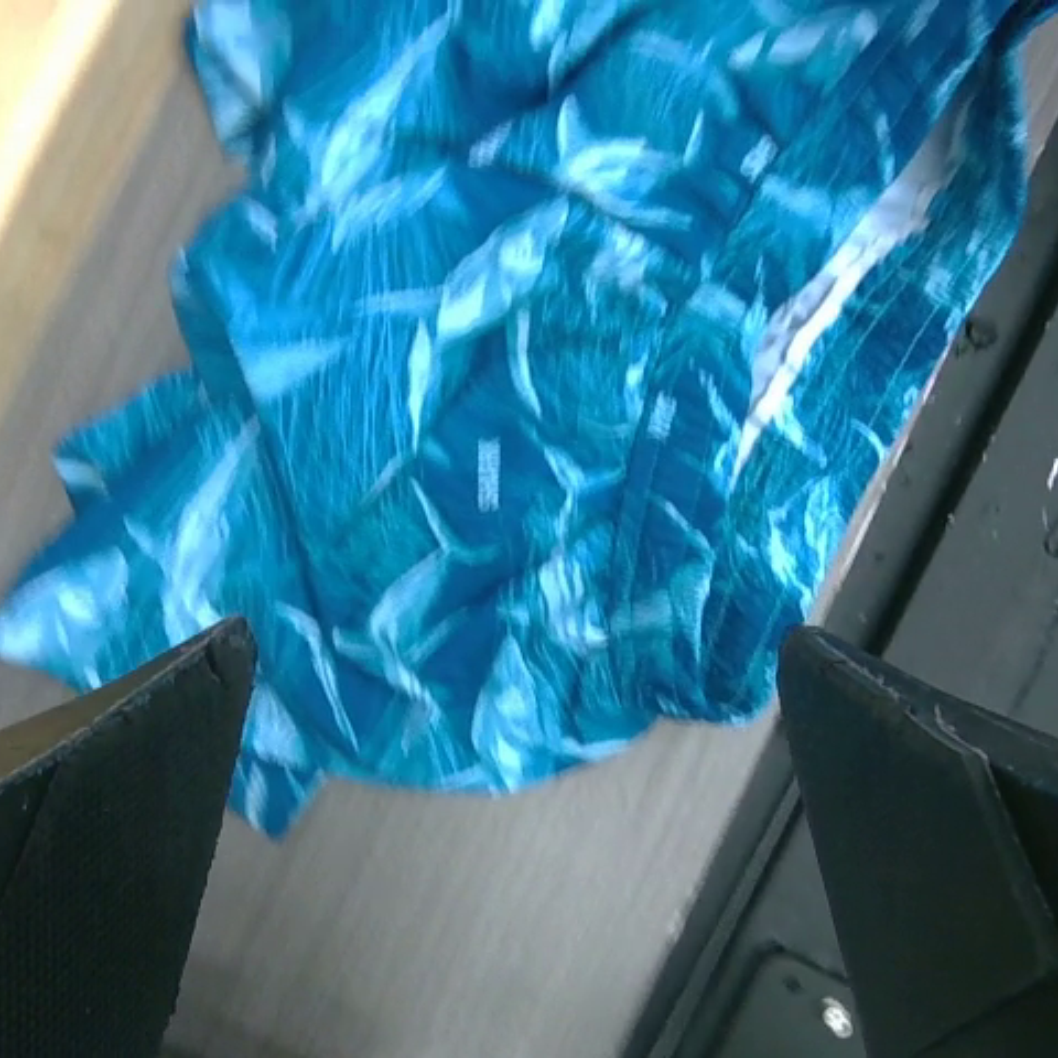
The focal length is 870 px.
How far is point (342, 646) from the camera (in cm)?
32.3
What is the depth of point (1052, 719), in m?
0.360
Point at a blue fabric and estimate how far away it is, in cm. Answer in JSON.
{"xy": [578, 296], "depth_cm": 32.2}
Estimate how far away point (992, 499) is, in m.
0.364
